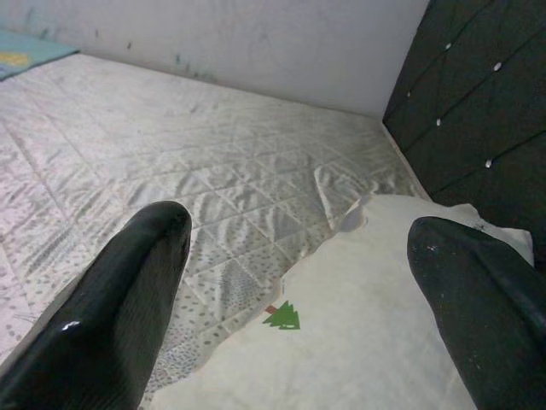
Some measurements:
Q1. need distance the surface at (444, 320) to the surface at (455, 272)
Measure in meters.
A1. The distance is about 0.014 m.

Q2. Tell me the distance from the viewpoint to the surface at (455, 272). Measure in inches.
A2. Around 3.1 in.

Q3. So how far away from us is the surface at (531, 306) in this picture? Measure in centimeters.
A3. That's 6.1 cm.

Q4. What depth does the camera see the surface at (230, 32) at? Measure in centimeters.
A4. That's 125.7 cm.

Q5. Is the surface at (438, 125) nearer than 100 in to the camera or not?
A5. Yep

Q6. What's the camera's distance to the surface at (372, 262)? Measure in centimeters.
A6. The camera is 44.3 cm from the surface at (372, 262).

